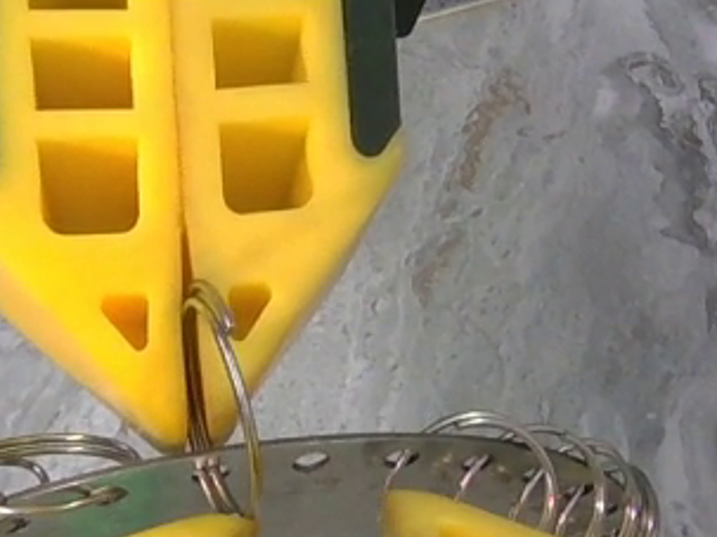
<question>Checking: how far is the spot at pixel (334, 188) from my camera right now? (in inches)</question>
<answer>4.0 in</answer>
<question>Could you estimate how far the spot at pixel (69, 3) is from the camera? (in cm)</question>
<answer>10.2 cm</answer>
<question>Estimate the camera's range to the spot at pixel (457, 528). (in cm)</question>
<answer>8.5 cm</answer>
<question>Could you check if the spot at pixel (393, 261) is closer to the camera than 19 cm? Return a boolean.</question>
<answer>False</answer>
